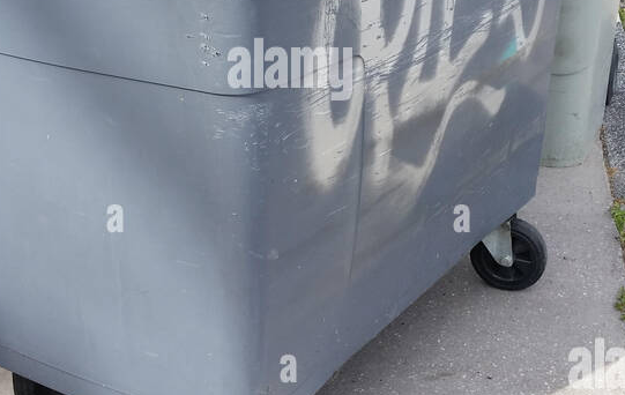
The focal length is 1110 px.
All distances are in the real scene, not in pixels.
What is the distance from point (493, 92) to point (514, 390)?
75 cm

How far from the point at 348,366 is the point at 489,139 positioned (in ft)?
2.29

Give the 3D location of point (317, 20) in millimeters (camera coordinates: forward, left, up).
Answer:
(2102, -9, 338)

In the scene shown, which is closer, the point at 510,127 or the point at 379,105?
the point at 379,105

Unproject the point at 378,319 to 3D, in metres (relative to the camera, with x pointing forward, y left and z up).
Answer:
(2.65, -0.15, -0.28)

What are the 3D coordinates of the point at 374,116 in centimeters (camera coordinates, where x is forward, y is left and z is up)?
(235, -13, 17)

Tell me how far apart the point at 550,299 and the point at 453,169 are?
2.13 feet

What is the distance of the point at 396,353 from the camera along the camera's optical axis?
2982 mm

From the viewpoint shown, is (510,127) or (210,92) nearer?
(210,92)

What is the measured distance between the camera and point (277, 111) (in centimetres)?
206

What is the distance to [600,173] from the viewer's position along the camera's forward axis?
153 inches

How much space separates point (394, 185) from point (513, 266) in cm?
86

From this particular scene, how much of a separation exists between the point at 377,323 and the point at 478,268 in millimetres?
718

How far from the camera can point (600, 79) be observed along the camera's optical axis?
3.88m

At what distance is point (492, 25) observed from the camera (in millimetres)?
2747

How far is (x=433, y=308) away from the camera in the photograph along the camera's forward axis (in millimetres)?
3186

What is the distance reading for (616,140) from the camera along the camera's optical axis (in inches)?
162

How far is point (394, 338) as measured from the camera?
3047mm

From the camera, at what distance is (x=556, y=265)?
11.0ft

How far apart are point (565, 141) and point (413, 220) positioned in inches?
55.1
